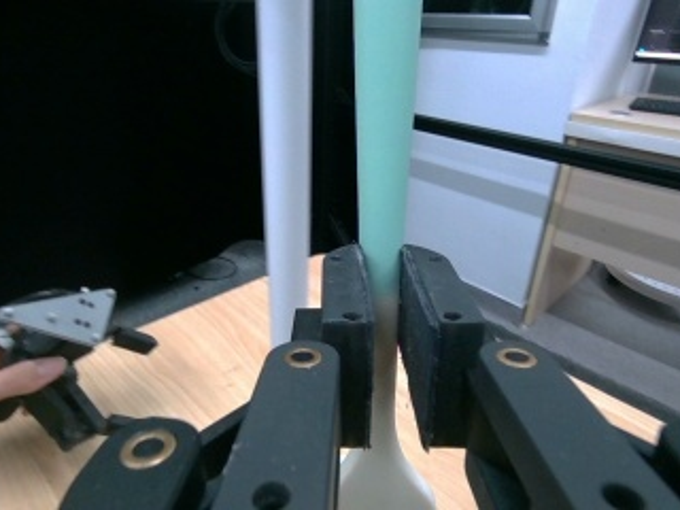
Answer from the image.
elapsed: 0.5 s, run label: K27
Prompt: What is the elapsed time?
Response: The elapsed time is 0.5 s.

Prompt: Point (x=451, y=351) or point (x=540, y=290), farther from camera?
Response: point (x=540, y=290)

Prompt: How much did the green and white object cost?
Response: I can't tell its price from the photo.

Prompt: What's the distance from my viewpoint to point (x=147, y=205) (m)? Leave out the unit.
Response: 1.49

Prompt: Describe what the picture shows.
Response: A black gripper holds an upright object with a mint green upper part and a white lower part, with a white pole, a wooden table, part of a hand near another mechanical device, and a desk with a keyboard in the background.

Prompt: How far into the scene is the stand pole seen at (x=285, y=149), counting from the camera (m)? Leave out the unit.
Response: 0.18

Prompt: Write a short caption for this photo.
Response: A black robotic gripper closes around a pale green and white handle above a wooden table.

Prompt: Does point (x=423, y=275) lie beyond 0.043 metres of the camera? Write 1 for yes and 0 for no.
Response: 1

